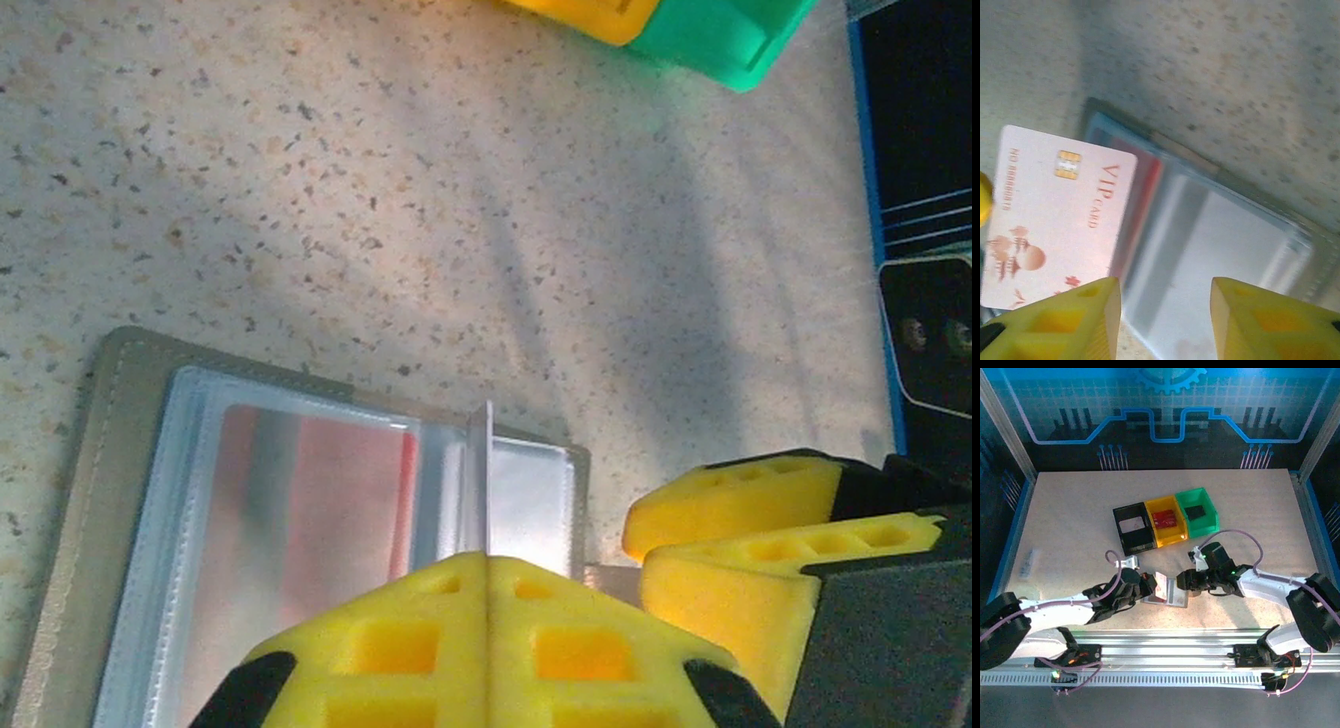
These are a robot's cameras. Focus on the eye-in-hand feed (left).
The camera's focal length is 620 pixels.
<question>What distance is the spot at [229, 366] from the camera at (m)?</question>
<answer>0.135 meters.</answer>
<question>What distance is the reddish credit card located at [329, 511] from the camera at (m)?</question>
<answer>0.142 meters.</answer>
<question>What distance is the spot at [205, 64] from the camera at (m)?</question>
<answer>0.146 meters.</answer>
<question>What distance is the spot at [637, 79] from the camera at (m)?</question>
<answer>0.294 meters.</answer>
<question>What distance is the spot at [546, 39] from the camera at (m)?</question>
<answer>0.246 meters.</answer>
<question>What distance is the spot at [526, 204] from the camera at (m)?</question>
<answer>0.224 meters.</answer>
